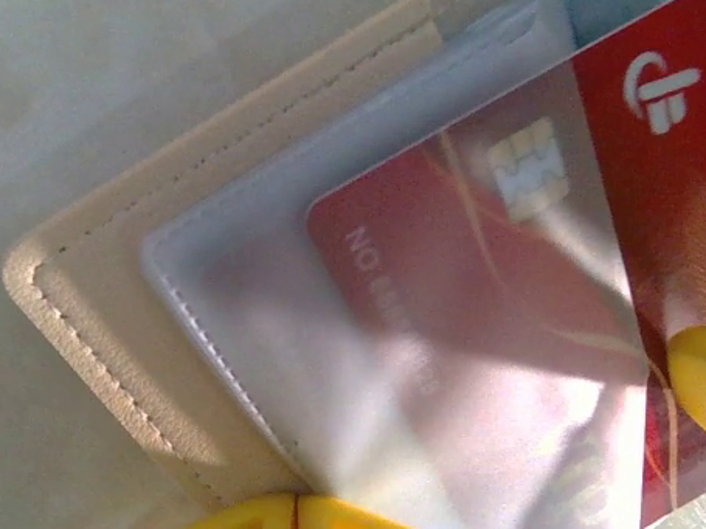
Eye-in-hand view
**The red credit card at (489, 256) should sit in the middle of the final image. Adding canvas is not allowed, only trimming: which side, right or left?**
left

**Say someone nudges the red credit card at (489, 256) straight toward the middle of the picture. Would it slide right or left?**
left

